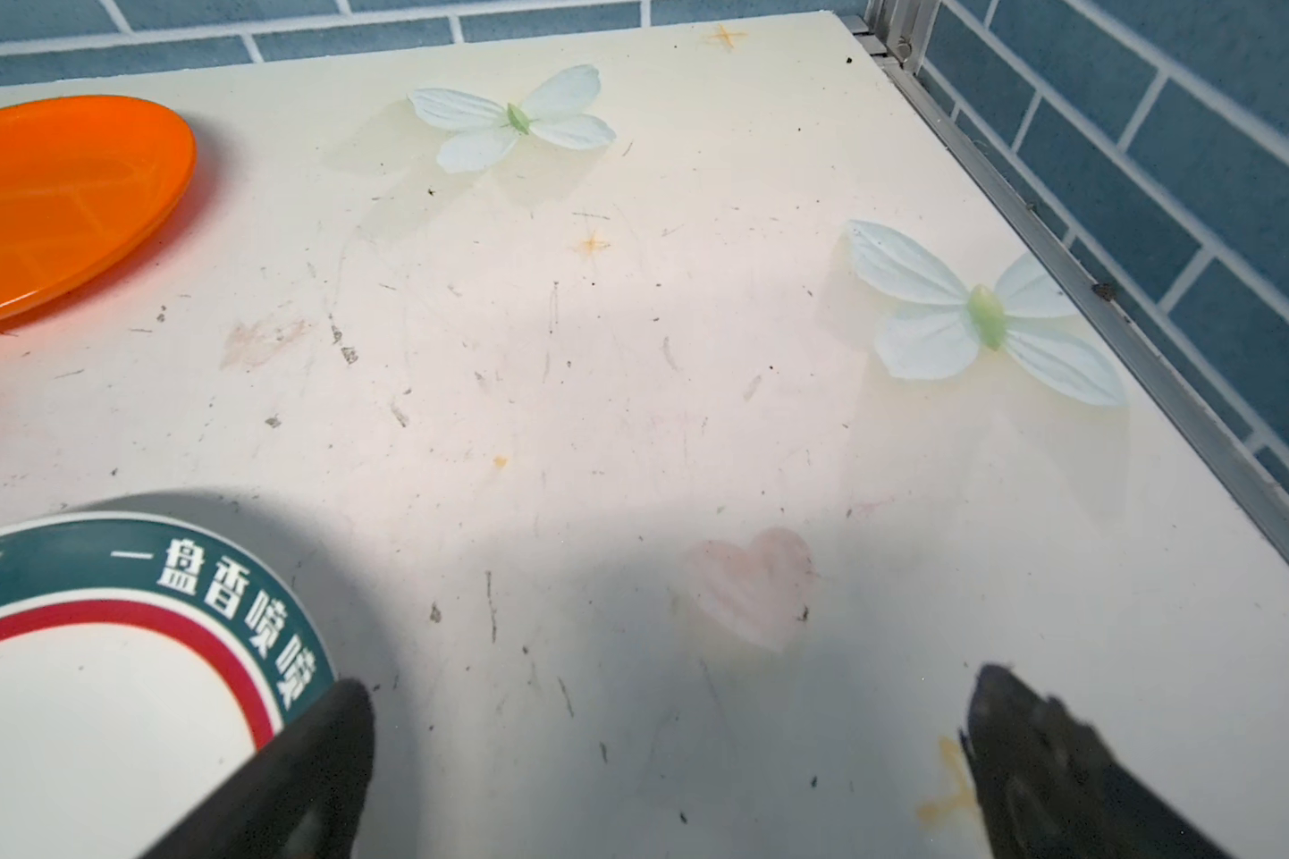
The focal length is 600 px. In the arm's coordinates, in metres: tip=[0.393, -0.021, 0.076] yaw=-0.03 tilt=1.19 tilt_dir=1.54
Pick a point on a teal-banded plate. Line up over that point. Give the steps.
Teal-banded plate: pixel (40, 684)
Where the gripper would land: (656, 783)
Offset right in the picture: about -0.160 m
Offset up in the picture: about 0.021 m
Picture right, in the arm's axes = (cos(yaw), sin(yaw)) = (cos(-0.03), sin(-0.03)) = (1.000, -0.030)
Picture up, in the arm's axes = (-sin(yaw), cos(yaw)) = (0.030, 1.000)
Move = offset right * picture right + offset up * picture up = -0.160 * (1.000, -0.030) + 0.021 * (0.030, 1.000) = (-0.159, 0.026) m
New position = tip + move = (0.393, -0.021) + (-0.159, 0.026) = (0.234, 0.005) m
Length of the move = sqrt((-0.159)^2 + 0.026^2) = 0.161 m
Lined up before moving (within 0.02 m)? 0.161 >= 0.02, so no
